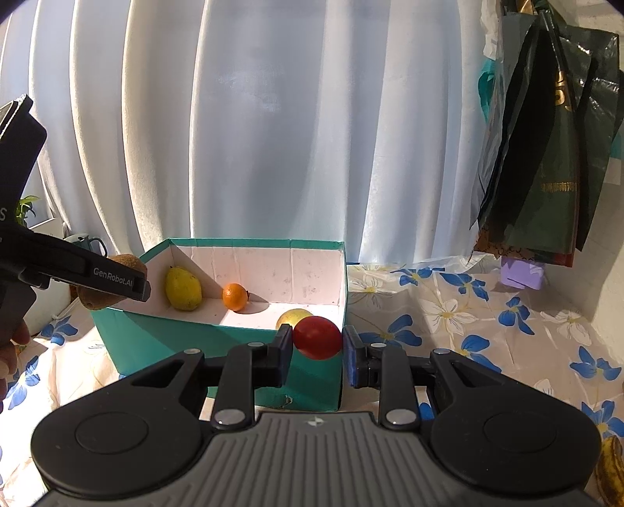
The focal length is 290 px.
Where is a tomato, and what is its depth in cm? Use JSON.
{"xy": [317, 337], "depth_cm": 13.1}
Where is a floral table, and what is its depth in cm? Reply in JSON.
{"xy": [468, 312], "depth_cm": 42.9}
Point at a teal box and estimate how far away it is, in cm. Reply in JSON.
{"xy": [164, 339], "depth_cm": 25.0}
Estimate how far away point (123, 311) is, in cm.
24.3
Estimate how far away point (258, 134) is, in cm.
47.8
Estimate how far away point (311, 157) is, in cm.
51.0
